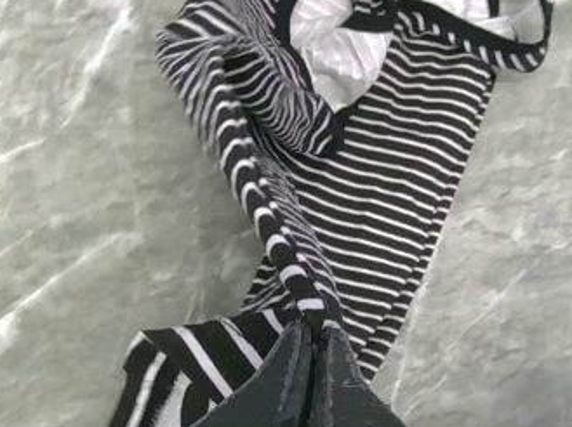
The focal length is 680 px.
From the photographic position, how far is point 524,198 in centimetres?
52.3

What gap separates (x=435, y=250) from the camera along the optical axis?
49.3 centimetres

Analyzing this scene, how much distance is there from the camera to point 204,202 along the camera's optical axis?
1.432ft

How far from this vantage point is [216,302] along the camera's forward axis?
0.435 meters

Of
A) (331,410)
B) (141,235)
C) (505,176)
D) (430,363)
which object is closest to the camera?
(331,410)

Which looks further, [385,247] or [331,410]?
[385,247]

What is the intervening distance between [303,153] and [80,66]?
0.140 metres

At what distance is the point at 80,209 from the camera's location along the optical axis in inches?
16.18

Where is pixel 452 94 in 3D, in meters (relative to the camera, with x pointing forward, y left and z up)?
(0.462, -0.114, 0.081)

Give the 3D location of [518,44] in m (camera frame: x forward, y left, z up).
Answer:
(0.474, -0.164, 0.119)

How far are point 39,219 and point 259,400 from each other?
0.334 metres

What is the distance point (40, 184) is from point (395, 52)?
0.239 m

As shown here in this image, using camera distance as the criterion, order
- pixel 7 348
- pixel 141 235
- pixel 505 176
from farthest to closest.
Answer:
pixel 505 176, pixel 141 235, pixel 7 348

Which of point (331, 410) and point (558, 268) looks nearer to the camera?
point (331, 410)

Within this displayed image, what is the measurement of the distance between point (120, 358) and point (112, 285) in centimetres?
4.4

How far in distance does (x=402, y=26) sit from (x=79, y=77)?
0.210 metres

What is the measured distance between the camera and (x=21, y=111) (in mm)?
404

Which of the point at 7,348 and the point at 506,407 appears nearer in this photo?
the point at 7,348

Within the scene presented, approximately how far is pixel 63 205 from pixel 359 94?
19.5 centimetres

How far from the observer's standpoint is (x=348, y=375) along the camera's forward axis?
10.9cm

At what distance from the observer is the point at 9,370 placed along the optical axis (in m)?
0.392

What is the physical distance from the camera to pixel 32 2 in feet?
1.346

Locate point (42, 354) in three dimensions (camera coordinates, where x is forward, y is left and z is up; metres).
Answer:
(0.398, 0.139, -0.082)
